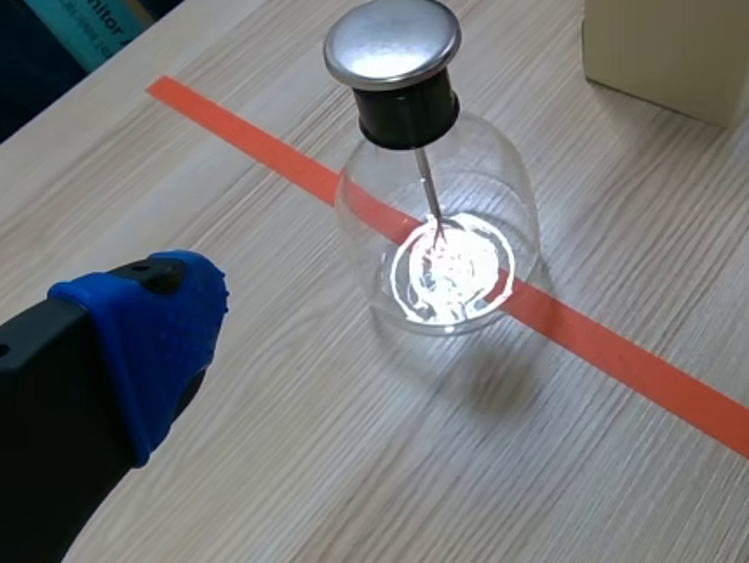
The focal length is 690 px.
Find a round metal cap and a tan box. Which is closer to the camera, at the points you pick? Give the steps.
Round metal cap: at (399, 39), depth ≈ 23.8 cm
Tan box: at (690, 20), depth ≈ 34.5 cm
Comparison: 23.8 < 34.5
Closer to the camera: round metal cap
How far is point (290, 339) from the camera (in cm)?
36.1
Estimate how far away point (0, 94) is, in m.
0.526
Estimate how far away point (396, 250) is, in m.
0.295
